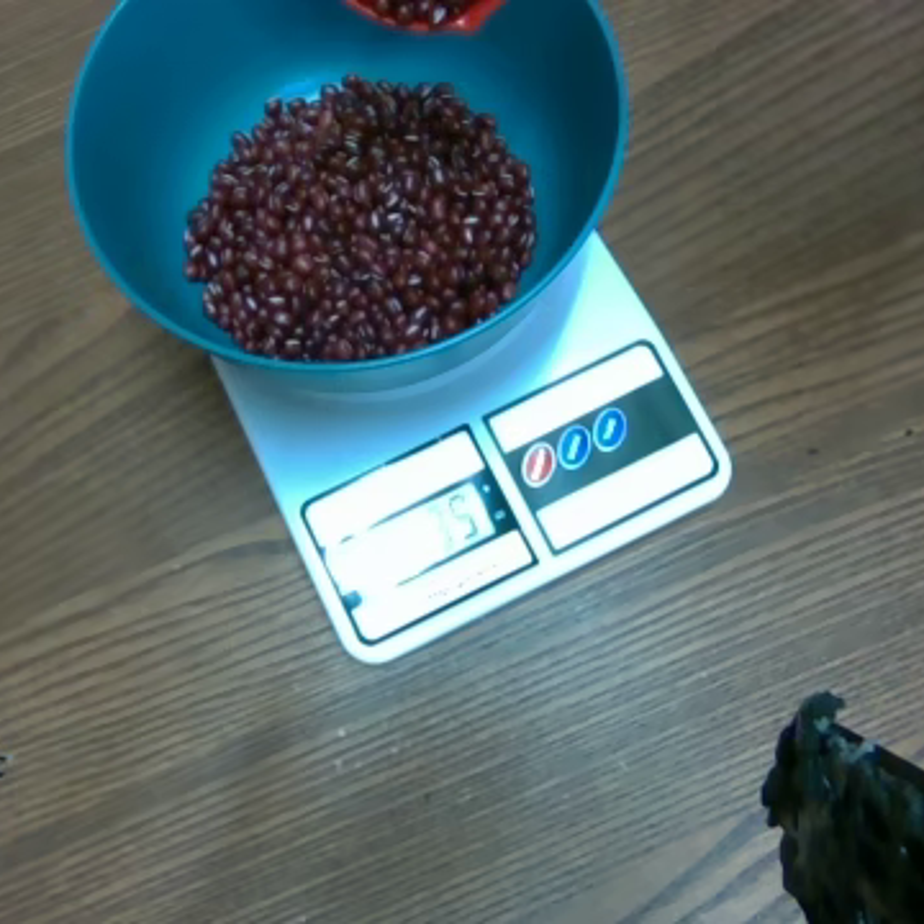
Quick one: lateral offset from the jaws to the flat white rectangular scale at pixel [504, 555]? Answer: right by 40mm
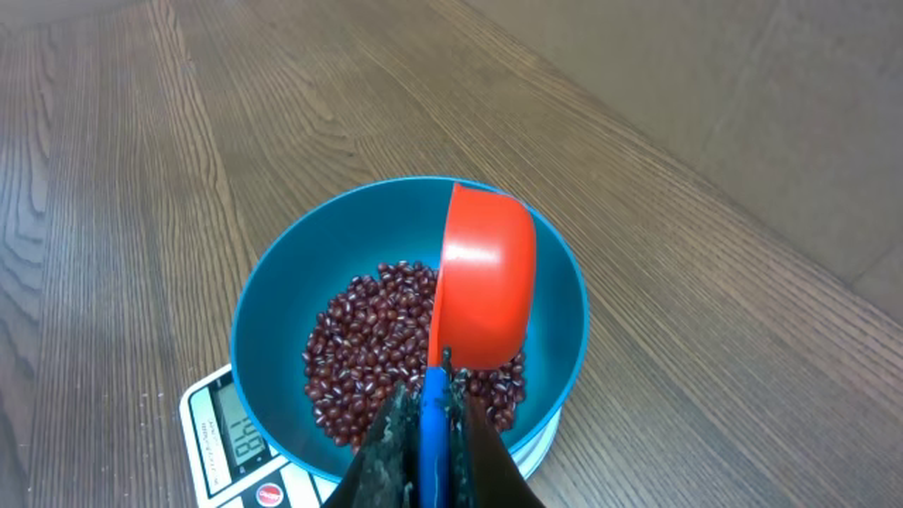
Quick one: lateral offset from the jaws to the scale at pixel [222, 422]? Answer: left by 136mm
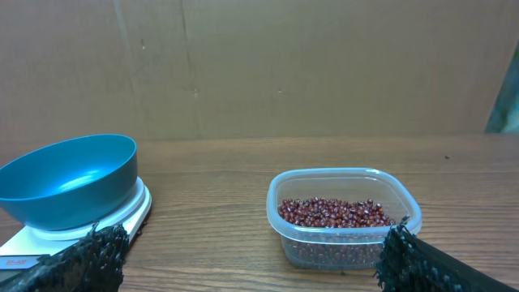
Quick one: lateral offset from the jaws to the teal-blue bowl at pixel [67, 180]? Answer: left by 292mm
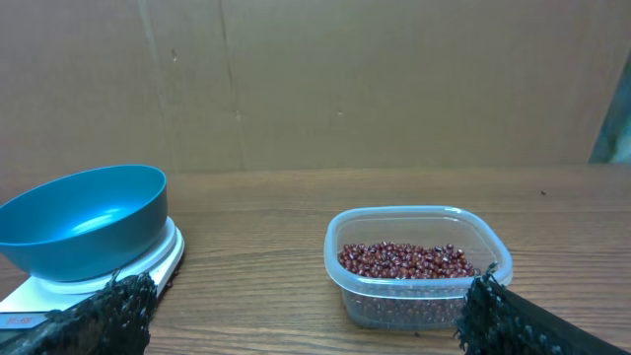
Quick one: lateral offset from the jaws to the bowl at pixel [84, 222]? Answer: left by 289mm
